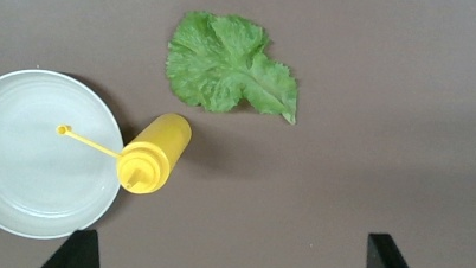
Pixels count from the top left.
Picture this frame reflected across its vertical center line. On which side of the yellow squeeze bottle @ (155,155), left or right, does the ruffled green lettuce leaf @ (227,65) land?
left
If the image were flipped vertically, which would be further left, the yellow squeeze bottle @ (155,155) or the ruffled green lettuce leaf @ (227,65)?
the yellow squeeze bottle
